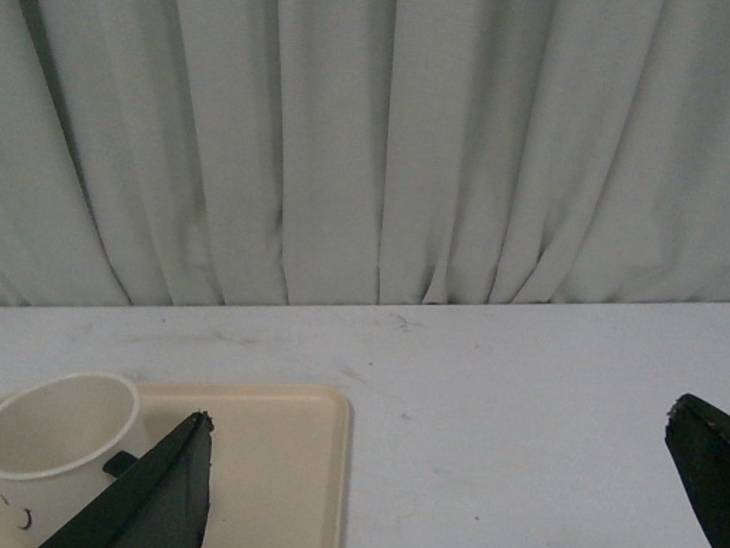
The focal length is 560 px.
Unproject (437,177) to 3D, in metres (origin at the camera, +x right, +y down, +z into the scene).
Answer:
(0.067, -0.089, 0.522)

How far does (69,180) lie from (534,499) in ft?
1.625

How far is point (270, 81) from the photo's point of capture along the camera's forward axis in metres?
0.483

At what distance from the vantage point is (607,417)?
1.538 ft

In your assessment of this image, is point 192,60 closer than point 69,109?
Yes

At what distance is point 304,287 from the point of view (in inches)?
24.25

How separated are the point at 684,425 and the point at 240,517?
0.353 m

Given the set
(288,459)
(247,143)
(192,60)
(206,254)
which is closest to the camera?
(288,459)

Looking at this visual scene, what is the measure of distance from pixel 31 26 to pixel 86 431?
0.340 meters

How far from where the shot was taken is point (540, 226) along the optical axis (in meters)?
0.551

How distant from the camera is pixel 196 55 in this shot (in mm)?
467

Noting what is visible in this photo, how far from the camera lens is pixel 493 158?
1.729 ft

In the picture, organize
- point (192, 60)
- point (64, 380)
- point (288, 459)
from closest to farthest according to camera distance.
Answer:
1. point (64, 380)
2. point (288, 459)
3. point (192, 60)

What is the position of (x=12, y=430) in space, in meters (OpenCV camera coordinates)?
(-0.233, 0.103, 0.368)

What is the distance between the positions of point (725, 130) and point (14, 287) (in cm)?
73.6

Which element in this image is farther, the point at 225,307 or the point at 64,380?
the point at 225,307

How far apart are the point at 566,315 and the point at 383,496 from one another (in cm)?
31.5

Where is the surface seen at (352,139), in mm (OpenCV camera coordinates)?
(-11, -122, 513)

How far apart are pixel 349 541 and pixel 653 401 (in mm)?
296

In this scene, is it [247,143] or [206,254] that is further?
[206,254]

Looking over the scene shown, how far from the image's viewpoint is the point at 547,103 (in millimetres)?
481

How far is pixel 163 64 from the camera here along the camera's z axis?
18.77 inches

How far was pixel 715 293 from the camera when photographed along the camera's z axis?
0.616 m
